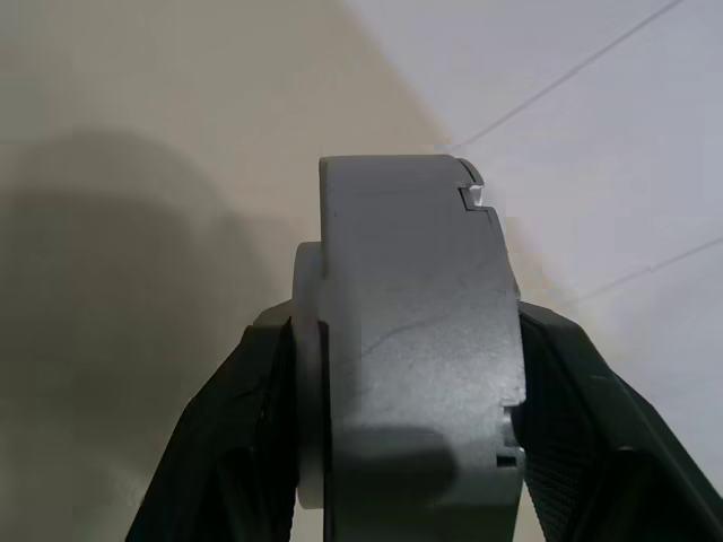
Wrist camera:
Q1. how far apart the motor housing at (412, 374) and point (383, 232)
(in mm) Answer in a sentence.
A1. The distance from the motor housing at (412, 374) to point (383, 232) is 25 mm.

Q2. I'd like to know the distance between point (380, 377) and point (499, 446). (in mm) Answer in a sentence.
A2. As the crow flies, point (380, 377) to point (499, 446) is 20 mm.

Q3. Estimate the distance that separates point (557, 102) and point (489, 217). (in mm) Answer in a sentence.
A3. From point (557, 102) to point (489, 217) it is 494 mm.

